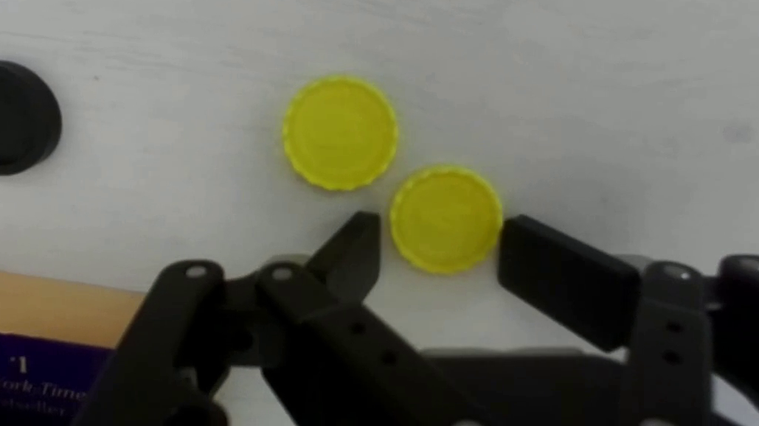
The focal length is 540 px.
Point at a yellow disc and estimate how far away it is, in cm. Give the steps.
Location: (447, 220)
Edge pixels: (389, 220), (502, 220)
Span in the image = 502 − 389 = 113 px
True span ≈ 3.2 cm
Depth = focal length × true span ÷ span in the image = 540 × 3.2 ÷ 113 = 15.3 cm
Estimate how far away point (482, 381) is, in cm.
8.9
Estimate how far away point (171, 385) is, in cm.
8.7
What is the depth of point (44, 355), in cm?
14.3
